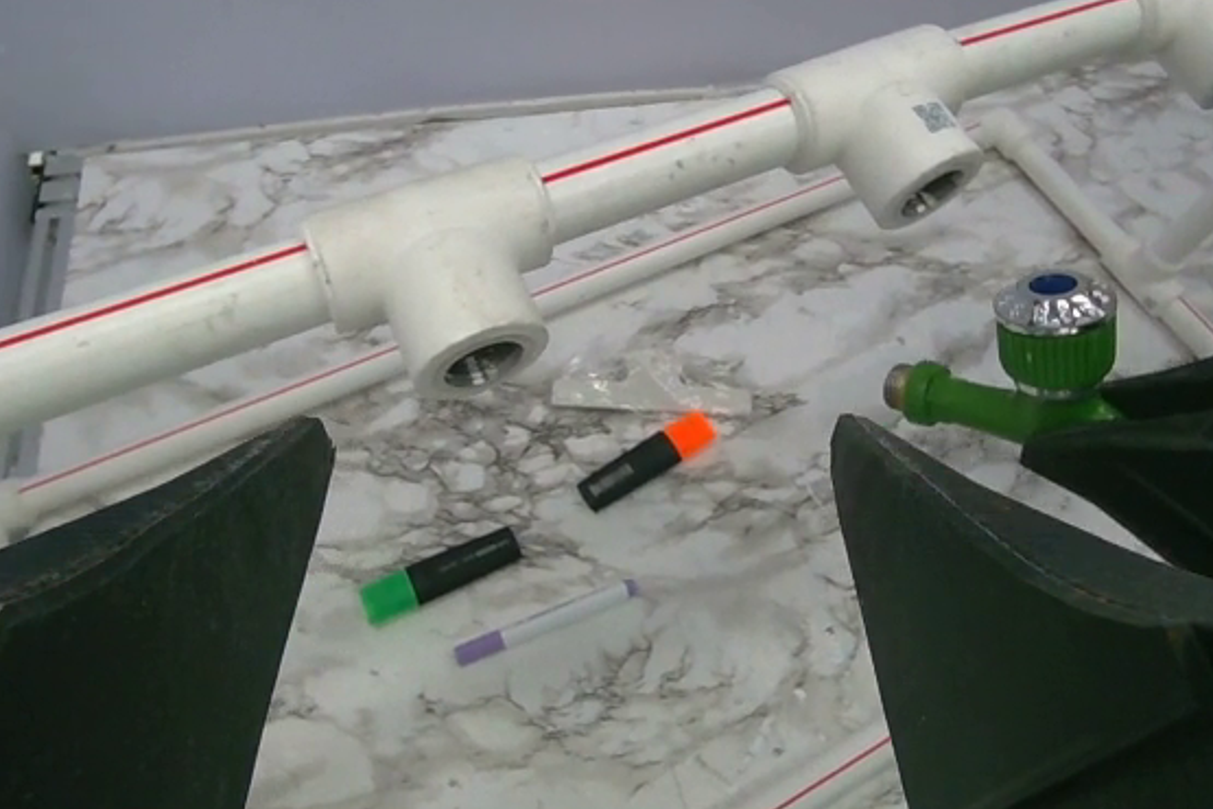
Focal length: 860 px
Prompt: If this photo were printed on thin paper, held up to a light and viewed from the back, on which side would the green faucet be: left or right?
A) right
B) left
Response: B) left

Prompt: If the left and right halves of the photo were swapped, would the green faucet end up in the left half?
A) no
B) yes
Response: B) yes

